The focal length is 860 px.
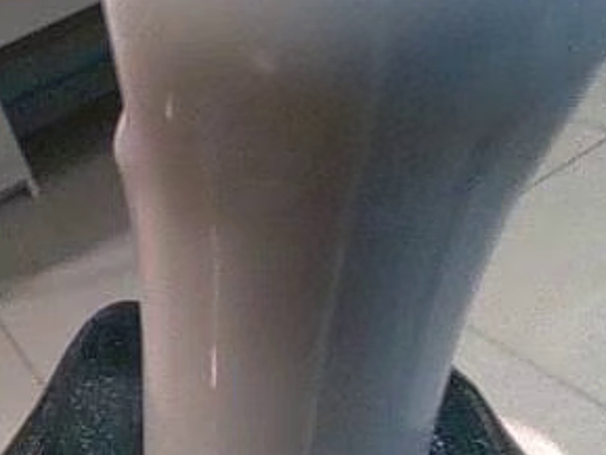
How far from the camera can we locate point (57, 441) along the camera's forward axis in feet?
0.20

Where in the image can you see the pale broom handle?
(334, 191)

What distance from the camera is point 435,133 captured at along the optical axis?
0.174 feet

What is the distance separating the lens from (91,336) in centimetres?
8.2

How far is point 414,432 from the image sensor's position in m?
0.06

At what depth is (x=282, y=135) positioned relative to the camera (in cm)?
5.2

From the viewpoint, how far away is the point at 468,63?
0.169 ft
